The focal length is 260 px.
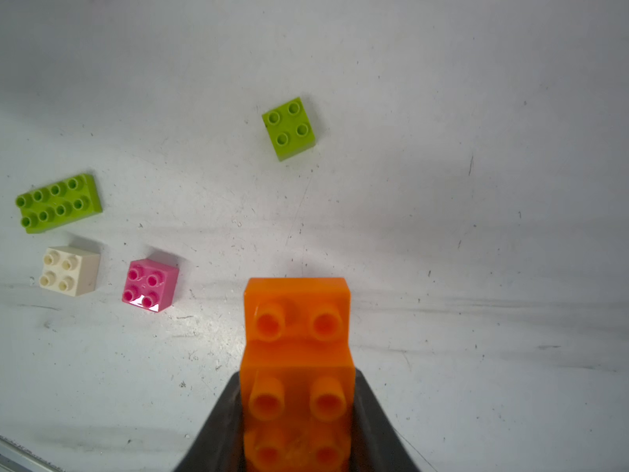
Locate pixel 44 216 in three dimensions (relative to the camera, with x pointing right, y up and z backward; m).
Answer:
(-0.228, 0.015, -0.207)

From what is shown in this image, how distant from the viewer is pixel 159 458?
21.8 cm

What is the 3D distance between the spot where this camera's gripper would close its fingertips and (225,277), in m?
0.144

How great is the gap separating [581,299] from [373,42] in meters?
0.254

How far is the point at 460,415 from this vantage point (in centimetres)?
22.1

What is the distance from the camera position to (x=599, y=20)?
22.5 centimetres

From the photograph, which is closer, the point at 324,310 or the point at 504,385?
the point at 324,310

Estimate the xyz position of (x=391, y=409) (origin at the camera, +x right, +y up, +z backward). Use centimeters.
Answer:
(6.2, -13.2, -22.1)

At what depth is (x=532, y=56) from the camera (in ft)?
0.734

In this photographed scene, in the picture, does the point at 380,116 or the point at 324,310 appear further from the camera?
the point at 380,116

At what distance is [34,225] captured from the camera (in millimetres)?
205

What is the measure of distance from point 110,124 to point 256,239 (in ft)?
0.521

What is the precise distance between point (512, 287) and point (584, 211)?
0.260ft

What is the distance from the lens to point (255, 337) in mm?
79

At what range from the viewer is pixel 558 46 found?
0.735 ft

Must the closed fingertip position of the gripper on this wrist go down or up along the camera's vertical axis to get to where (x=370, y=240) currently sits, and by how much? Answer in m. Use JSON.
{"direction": "up", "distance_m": 0.047}

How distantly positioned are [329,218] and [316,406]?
160 millimetres

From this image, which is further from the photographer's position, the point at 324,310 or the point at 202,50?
the point at 202,50

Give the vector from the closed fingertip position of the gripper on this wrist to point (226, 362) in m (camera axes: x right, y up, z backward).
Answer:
(-0.070, -0.049, -0.124)

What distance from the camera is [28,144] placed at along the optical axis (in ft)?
0.710

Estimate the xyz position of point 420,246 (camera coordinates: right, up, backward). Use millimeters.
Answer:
(85, -8, -222)

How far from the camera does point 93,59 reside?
217 millimetres

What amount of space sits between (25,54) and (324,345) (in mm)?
343

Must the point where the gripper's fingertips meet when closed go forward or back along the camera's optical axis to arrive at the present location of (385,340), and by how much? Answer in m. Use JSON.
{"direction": "forward", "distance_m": 0.126}

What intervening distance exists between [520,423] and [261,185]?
0.276 metres
